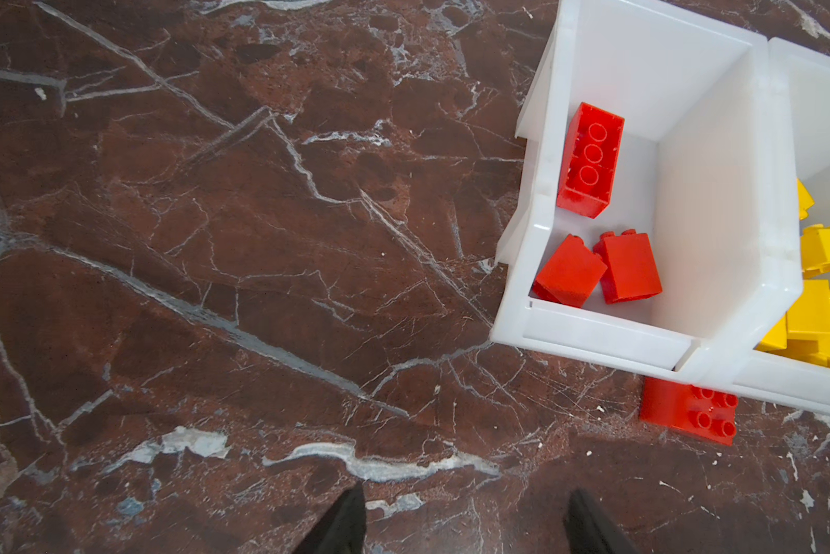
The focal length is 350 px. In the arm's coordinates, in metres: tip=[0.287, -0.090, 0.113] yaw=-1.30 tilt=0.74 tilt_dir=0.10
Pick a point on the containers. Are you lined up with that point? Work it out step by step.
Containers: at (713, 189)
Spot straight below the gripper: (431, 459)
Gap right in the image ~ 0.154 m
Gap up in the image ~ 0.139 m
Image right, in the arm's axes = (cos(yaw), sin(yaw)) = (cos(-1.30), sin(-1.30)) = (0.267, -0.964)
Image up, in the arm's axes = (-sin(yaw), cos(yaw)) = (0.964, 0.267)
Move = gap right * image right + gap up * image up = 0.154 * (0.267, -0.964) + 0.139 * (0.964, 0.267) = (0.175, -0.111) m
Goal = tip + move = (0.287, -0.090) + (0.175, -0.111) = (0.462, -0.201) m
Length of the move = sqrt(0.175**2 + (-0.111)**2) = 0.207 m
Lined up (within 0.02 m)? 0.207 >= 0.02, so no
